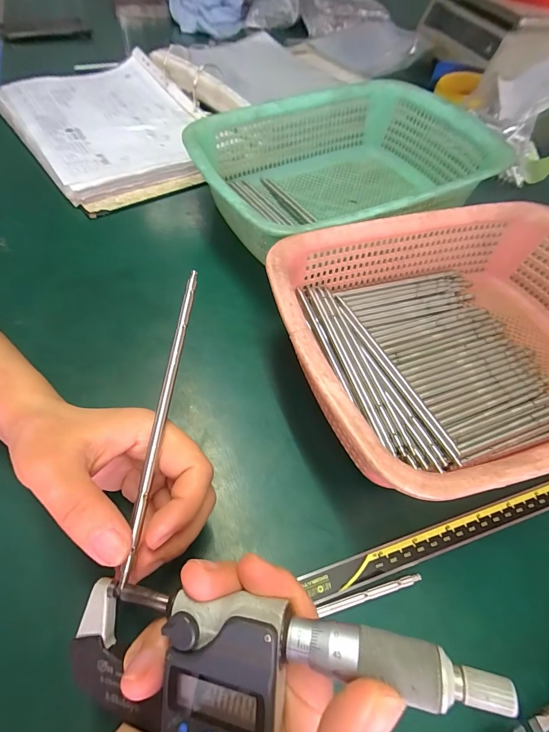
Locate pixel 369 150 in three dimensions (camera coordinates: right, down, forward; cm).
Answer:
(12.3, -28.4, 50.3)

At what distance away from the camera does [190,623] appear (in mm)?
121

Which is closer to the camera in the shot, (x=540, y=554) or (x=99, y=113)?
(x=540, y=554)

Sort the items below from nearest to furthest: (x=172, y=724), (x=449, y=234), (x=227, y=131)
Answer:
1. (x=172, y=724)
2. (x=449, y=234)
3. (x=227, y=131)

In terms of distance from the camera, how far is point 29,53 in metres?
0.670

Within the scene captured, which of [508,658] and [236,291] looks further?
[236,291]

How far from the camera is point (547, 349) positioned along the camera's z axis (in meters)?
0.340

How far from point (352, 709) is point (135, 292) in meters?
0.342

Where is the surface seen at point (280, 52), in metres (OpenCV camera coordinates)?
(0.007, -0.548, 0.666)

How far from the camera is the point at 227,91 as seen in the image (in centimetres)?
52.2

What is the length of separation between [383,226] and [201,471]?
260 millimetres

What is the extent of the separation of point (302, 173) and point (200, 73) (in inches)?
8.31

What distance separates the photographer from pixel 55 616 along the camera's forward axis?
0.649 ft

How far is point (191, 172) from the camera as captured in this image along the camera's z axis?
0.459 meters

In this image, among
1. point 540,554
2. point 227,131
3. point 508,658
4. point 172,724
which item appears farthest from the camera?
point 227,131

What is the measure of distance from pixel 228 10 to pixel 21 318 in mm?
866

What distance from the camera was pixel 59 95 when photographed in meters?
0.502

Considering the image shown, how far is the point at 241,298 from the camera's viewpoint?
0.355 metres

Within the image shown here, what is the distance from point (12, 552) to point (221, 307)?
0.252 metres

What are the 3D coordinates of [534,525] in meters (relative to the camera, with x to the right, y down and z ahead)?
(0.176, 0.110, 0.249)

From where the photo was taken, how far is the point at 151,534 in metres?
0.149

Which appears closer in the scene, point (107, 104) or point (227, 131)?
point (227, 131)

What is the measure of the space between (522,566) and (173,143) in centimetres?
56.3
